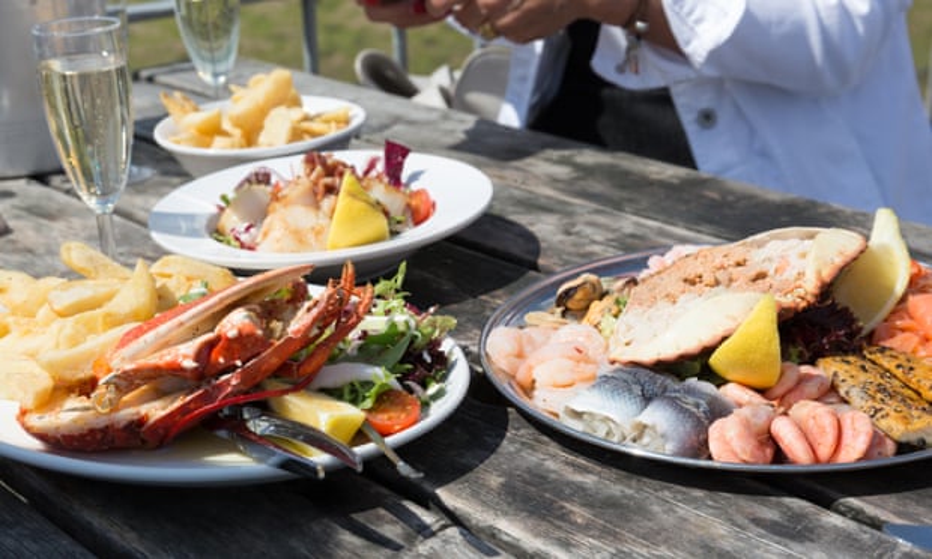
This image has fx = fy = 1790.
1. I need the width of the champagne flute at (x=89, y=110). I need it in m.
0.06 metres
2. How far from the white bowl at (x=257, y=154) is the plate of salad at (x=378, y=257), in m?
0.26 metres
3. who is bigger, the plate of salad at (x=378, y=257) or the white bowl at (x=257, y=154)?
The plate of salad
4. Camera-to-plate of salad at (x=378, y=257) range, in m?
1.18 metres
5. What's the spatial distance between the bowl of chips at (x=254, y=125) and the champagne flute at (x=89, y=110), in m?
0.28 metres
